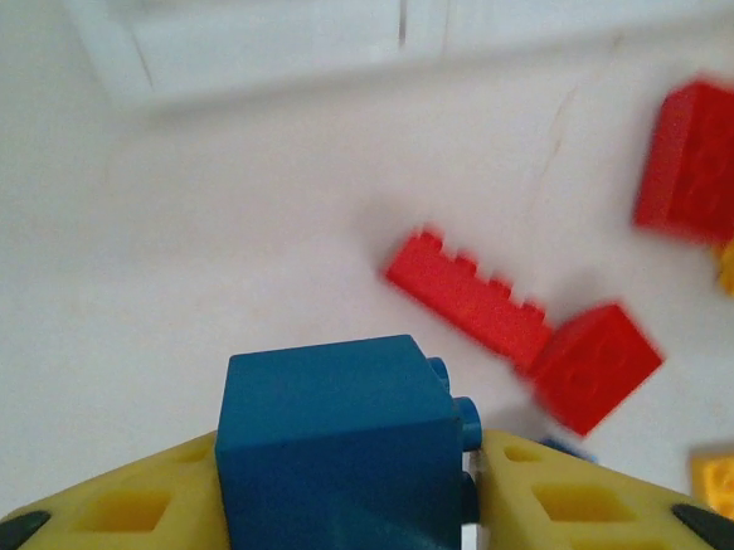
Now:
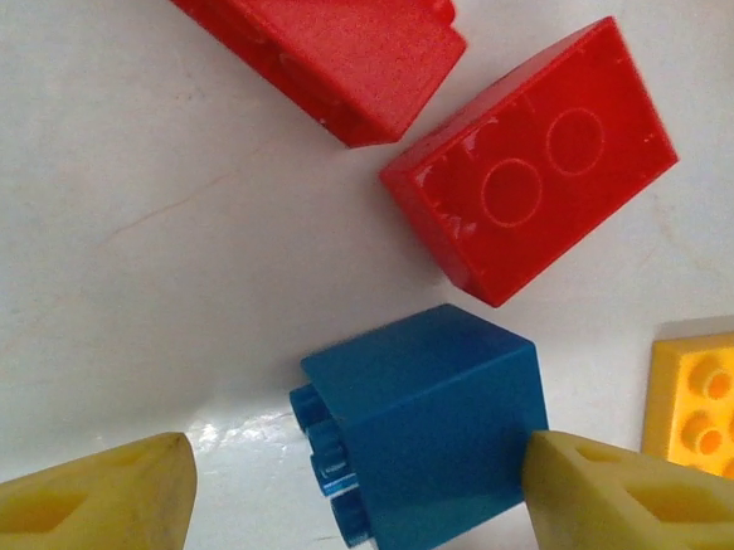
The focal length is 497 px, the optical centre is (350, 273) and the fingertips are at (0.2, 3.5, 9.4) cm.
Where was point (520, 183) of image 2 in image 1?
[586, 377]
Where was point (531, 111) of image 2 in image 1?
[585, 346]
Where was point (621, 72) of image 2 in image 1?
[625, 325]
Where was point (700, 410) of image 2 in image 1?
[726, 502]
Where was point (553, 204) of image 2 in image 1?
[603, 386]
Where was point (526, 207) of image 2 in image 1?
[591, 388]
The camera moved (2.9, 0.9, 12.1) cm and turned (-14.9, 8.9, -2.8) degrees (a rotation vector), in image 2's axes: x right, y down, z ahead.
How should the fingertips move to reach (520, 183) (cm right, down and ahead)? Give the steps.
Same point in image 1: (586, 377)
Lens distortion: small
Corrected for the turn = (586, 377) rotated by (14.9, -8.9, 2.8) degrees = (491, 253)
Shift in y = 253 - 183 = 70 px
Pixels from centre = 253 - 273 = -20 px
Depth = (focal length * move down - pixels from centre * move ahead) / shift = (497 * 0.9 - (-20) * 12.1) / 70 = (447.3 - (-242)) / 70 = 689.3 / 70 = 9.8 cm
Right of the camera = (x - centre x) * depth / focal length = (520 - 350) * 9.8 / 497 = 3.4 cm
Down from the camera = (y - centre y) * depth / focal length = (183 - 273) * 9.8 / 497 = -1.8 cm
Offset = (right, down, depth) - fingertips = (3.4, -1.8, 9.8) - (0.2, 3.5, 9.4) = (3.2, -5.3, 0.4) cm
Between the fingers? no
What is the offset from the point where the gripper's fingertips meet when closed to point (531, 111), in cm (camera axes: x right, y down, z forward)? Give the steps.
Same point in image 1: (585, 346)
Lens distortion: small
Corrected for the turn = (585, 346) rotated by (14.9, -8.9, 2.8) degrees = (494, 224)
Shift in y = 224 - 111 = 113 px
Pixels from centre = 224 - 273 = -49 px
Depth = (focal length * move down - pixels from centre * move ahead) / shift = (497 * 0.9 - (-49) * 12.1) / 113 = (447.3 - (-592.9)) / 113 = 1040.2 / 113 = 9.2 cm
Right of the camera = (x - centre x) * depth / focal length = (531 - 350) * 9.2 / 497 = 3.4 cm
Down from the camera = (y - centre y) * depth / focal length = (111 - 273) * 9.2 / 497 = -3.0 cm
Offset = (right, down, depth) - fingertips = (3.4, -3.0, 9.2) - (0.2, 3.5, 9.4) = (3.2, -6.5, -0.2) cm
Between the fingers? no
